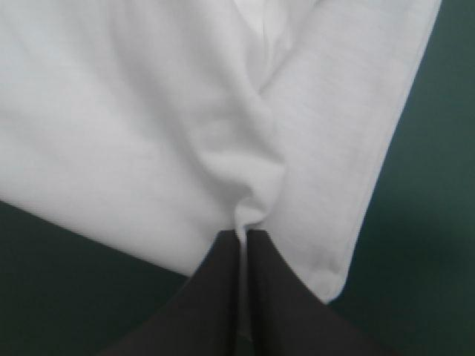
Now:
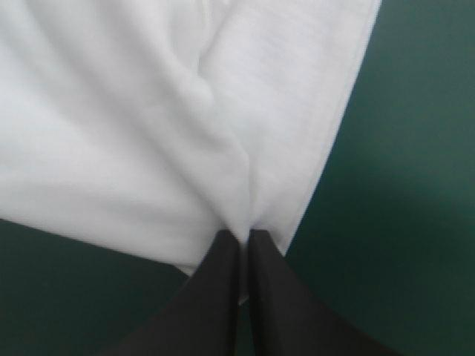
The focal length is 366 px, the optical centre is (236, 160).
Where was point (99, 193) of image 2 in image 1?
[163, 203]
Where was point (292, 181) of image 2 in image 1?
[338, 201]
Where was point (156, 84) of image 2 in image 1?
[224, 110]
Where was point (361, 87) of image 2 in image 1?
[404, 120]
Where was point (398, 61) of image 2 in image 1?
[438, 101]
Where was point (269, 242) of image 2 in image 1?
on the gripper
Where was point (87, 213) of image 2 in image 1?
[149, 220]
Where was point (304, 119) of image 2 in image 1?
[352, 146]
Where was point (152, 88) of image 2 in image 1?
[220, 113]
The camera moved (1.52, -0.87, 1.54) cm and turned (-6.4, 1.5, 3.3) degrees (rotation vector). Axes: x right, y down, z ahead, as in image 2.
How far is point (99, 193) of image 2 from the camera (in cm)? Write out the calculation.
In image 1: (163, 203)
Lens distortion: small
Corrected for the turn = (163, 203) rotated by (6.4, -1.5, -3.3) degrees = (155, 166)
Parallax in x = 155 - 99 = 56 px
Pixels from centre = 155 - 236 = -81 px
Depth = (focal length * move right - pixels from centre * move ahead) / parallax = (366 * 1.52 - (-81) * 1.54) / 56 = (556.32 - (-124.74)) / 56 = 681.06 / 56 = 12.2 cm
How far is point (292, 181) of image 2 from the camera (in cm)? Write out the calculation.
In image 1: (338, 201)
Lens distortion: small
Corrected for the turn = (338, 201) rotated by (6.4, -1.5, -3.3) degrees = (328, 154)
Parallax in x = 328 - 292 = 36 px
Pixels from centre = 328 - 236 = 92 px
Depth = (focal length * move right - pixels from centre * move ahead) / parallax = (366 * 1.52 - 92 * 1.54) / 36 = (556.32 - 141.68) / 36 = 414.64 / 36 = 11.5 cm
